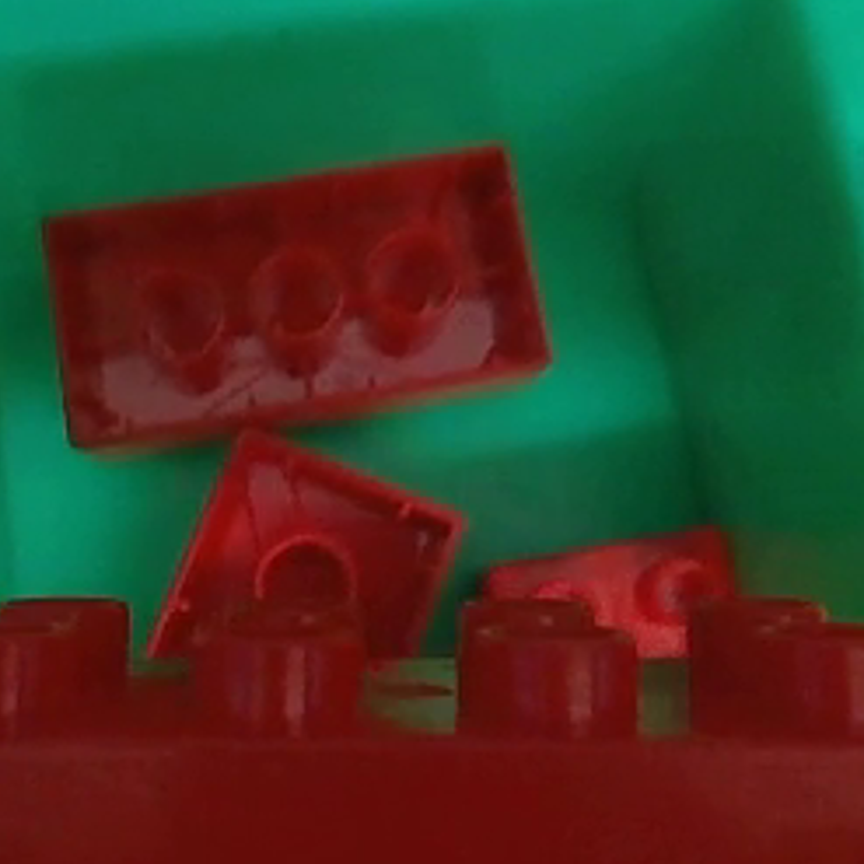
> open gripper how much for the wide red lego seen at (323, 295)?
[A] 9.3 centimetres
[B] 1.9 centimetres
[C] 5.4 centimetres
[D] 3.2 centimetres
D
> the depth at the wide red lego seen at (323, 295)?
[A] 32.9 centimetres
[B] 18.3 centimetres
B
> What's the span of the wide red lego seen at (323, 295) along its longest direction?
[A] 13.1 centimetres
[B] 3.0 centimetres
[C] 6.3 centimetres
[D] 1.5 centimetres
C
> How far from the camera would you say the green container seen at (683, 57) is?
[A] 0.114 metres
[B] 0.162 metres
B
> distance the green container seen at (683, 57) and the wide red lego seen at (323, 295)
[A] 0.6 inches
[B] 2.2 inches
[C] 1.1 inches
B
